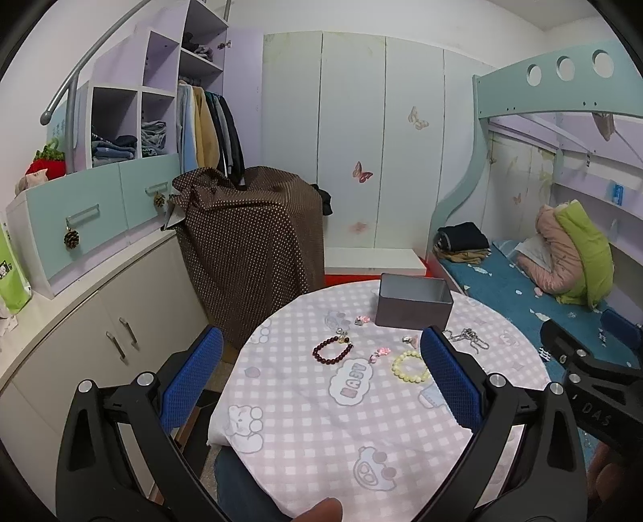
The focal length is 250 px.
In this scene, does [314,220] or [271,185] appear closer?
[314,220]

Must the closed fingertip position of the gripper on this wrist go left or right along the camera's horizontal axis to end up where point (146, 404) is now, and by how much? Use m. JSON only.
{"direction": "left", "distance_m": 0.052}

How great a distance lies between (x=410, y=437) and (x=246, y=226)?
0.774 m

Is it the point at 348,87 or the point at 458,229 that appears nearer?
the point at 348,87

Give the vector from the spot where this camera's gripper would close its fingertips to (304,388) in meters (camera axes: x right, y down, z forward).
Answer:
(-0.026, 0.155, 0.194)

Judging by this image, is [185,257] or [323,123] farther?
[323,123]

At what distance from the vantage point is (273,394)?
313 millimetres

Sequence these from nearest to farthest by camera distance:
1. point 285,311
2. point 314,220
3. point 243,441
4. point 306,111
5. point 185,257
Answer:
point 243,441, point 285,311, point 185,257, point 314,220, point 306,111

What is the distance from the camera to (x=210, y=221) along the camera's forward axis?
32.95 inches

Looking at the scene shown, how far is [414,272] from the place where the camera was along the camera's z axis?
1347 mm

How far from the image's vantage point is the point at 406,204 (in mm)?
1508

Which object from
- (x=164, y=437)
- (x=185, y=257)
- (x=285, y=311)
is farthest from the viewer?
(x=185, y=257)

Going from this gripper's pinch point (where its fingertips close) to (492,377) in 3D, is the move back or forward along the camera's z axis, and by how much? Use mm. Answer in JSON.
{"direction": "back", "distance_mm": 67}

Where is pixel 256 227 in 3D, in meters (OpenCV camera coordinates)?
(-0.223, -0.105, 0.820)

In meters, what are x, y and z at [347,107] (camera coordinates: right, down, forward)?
(0.156, -0.912, 1.280)

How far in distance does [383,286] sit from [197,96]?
45.30 inches

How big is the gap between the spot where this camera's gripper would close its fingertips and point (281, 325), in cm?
34.9

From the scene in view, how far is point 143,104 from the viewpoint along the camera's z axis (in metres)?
0.701

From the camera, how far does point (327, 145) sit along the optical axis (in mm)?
1391

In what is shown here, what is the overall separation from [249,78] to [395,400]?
1641 millimetres

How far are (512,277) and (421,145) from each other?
0.987m

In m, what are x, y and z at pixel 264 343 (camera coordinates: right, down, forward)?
(-0.101, 0.150, 0.409)

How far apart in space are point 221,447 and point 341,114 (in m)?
1.565

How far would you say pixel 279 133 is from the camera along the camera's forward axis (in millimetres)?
1361

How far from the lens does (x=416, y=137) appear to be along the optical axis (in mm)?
1324

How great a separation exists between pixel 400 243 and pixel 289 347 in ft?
4.505

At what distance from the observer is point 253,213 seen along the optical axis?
0.808 meters
